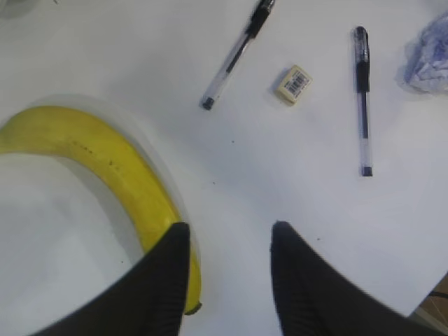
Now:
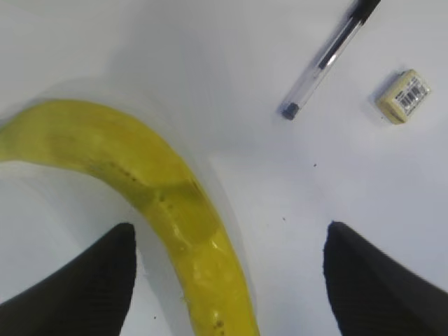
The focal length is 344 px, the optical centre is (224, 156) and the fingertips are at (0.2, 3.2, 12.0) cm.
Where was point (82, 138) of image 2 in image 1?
[55, 130]
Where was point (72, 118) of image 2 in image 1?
[48, 117]
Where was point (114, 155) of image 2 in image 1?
[77, 137]
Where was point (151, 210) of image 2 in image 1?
[105, 172]
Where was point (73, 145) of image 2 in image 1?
[49, 134]
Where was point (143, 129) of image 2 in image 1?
[96, 120]
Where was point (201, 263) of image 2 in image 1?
[143, 204]
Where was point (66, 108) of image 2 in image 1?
[43, 111]
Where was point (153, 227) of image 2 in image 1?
[108, 186]
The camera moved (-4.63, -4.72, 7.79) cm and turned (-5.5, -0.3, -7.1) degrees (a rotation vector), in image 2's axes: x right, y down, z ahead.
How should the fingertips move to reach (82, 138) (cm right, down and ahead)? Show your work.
Same point in image 1: (55, 130)
Lens distortion: small
Corrected for the turn = (55, 130) rotated by (5.5, 0.3, 7.1) degrees = (61, 76)
Shift in y = 76 − 138 = -62 px
Pixels from centre = 76 − 156 = -80 px
Depth = (focal length × move down − pixels from centre × move ahead) ÷ shift = (344 × (-4.72) − (-80) × 7.79) ÷ (-62) = (-1623.68 − (-623.2)) ÷ (-62) = -1000.48 ÷ (-62) = 16.1 cm
Right of the camera = (x − centre x) × depth ÷ focal length = (82 − 224) × 16.1 ÷ 344 = -6.6 cm
Down from the camera = (y − centre y) × depth ÷ focal length = (138 − 156) × 16.1 ÷ 344 = -0.8 cm
From the fingertips = (right, down, depth) − fingertips = (-6.6, -0.8, 16.1) − (0.2, 3.2, 12.0) = (-6.8, -4.0, 4.1) cm
Between the fingers? no
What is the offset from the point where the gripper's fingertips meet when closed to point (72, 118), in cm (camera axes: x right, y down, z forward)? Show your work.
Same point in image 1: (48, 117)
Lens distortion: small
Corrected for the turn = (48, 117) rotated by (5.5, 0.3, 7.1) degrees = (55, 61)
Shift in y = 61 − 118 = -57 px
Pixels from centre = 61 − 156 = -95 px
Depth = (focal length × move down − pixels from centre × move ahead) ÷ shift = (344 × (-4.72) − (-95) × 7.79) ÷ (-57) = (-1623.68 − (-740.05)) ÷ (-57) = -883.63 ÷ (-57) = 15.5 cm
Right of the camera = (x − centre x) × depth ÷ focal length = (72 − 224) × 15.5 ÷ 344 = -6.8 cm
Down from the camera = (y − centre y) × depth ÷ focal length = (118 − 156) × 15.5 ÷ 344 = -1.7 cm
From the fingertips = (right, down, depth) − fingertips = (-6.8, -1.7, 15.5) − (0.2, 3.2, 12.0) = (-7.0, -4.9, 3.5) cm
Between the fingers? no
